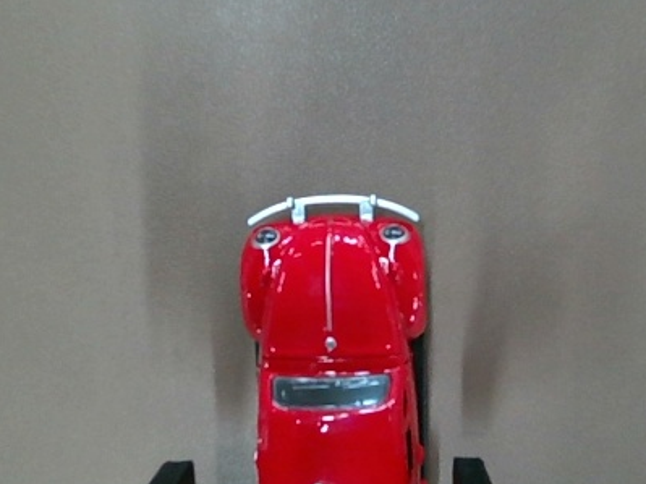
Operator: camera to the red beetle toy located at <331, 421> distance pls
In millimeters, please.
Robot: 135 mm.
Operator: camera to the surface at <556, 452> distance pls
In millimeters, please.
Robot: 170 mm.
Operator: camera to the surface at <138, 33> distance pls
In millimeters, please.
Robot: 167 mm.
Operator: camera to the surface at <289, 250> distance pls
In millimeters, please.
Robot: 143 mm.
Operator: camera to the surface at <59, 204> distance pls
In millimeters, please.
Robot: 174 mm.
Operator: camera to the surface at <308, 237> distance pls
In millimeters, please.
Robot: 143 mm.
